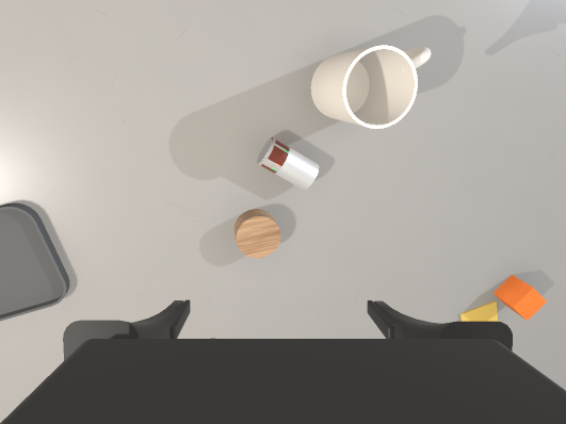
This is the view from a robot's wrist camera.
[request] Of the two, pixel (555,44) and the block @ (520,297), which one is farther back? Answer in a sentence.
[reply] The block @ (520,297), it's more distant.
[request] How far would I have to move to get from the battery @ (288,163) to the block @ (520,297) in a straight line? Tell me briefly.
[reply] Best guess: 14.9 in.
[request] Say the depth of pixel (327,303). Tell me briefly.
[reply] Somewhere near 20.0 in.
